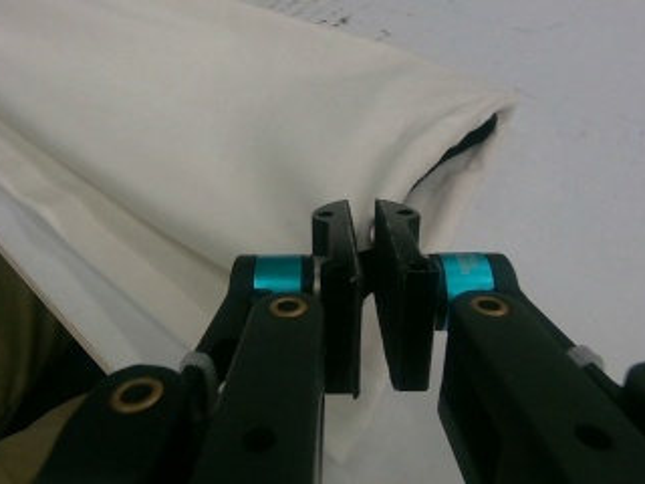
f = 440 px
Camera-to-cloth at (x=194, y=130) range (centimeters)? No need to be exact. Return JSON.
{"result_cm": 20}

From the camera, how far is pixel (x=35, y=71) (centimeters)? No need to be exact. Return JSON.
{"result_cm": 22}

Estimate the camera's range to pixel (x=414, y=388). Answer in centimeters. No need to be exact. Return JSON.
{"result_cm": 9}

